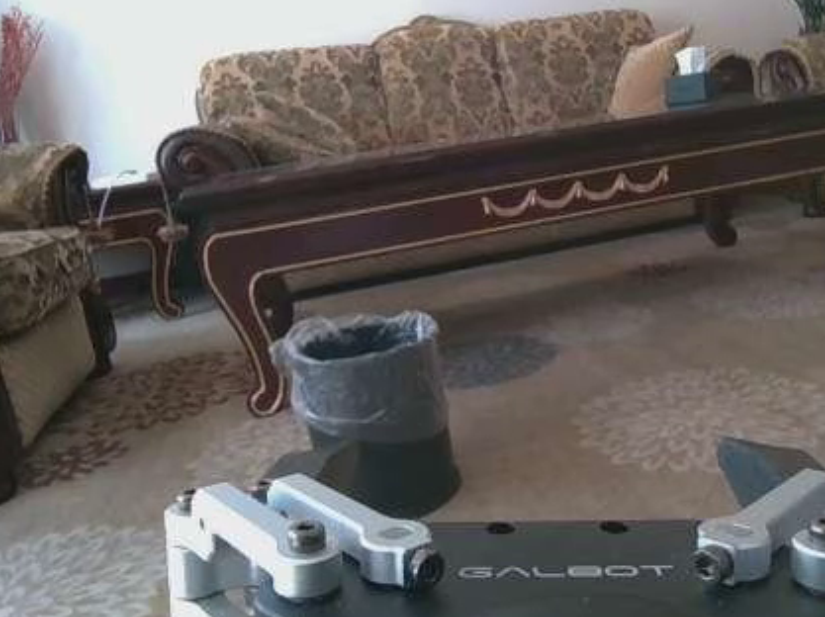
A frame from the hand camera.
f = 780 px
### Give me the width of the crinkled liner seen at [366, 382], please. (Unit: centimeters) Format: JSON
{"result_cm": 21.4}

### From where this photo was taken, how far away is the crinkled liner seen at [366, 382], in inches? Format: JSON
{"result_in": 41.5}

